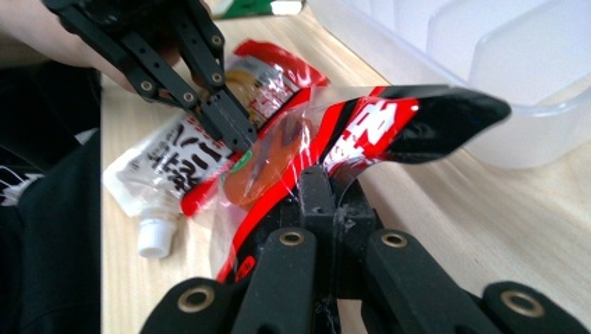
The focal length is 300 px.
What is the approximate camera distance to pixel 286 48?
262 millimetres

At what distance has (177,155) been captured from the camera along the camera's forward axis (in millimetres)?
200

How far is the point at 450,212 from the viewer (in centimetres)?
14.2

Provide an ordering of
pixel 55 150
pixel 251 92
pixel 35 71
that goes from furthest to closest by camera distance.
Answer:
pixel 55 150 → pixel 35 71 → pixel 251 92

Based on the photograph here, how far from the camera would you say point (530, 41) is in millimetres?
112

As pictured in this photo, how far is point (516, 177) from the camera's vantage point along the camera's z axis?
14.1 centimetres

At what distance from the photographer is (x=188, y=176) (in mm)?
194

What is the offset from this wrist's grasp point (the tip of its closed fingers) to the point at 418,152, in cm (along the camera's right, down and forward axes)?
(2.6, -1.1, -2.8)

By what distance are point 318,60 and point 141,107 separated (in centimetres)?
17.3

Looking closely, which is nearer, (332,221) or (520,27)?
(332,221)

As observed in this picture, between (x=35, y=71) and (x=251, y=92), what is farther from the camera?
(x=35, y=71)

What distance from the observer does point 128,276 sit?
18.2 cm

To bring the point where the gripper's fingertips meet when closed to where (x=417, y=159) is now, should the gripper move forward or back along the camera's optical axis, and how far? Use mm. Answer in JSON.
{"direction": "back", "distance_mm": 27}

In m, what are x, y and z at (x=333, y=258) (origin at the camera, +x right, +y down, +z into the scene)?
(0.010, 0.023, 0.077)

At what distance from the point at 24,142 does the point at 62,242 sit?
0.717 ft

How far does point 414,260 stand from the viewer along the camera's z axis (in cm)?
6.2

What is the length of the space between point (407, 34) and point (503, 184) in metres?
0.086

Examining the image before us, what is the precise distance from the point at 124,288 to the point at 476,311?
0.189 m

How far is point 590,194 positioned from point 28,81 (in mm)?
475

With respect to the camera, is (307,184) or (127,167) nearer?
(307,184)

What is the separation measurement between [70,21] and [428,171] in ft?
0.646

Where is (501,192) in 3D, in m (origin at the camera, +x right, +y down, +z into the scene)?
(0.095, 0.012, 0.139)

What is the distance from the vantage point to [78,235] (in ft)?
0.856

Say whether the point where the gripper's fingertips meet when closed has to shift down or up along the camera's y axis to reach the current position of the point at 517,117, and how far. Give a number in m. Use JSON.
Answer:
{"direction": "up", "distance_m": 0.023}

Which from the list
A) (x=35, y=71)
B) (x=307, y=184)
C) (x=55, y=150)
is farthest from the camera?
(x=55, y=150)

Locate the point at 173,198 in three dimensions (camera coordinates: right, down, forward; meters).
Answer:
(-0.077, 0.020, 0.190)

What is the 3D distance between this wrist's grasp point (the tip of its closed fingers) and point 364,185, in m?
0.059
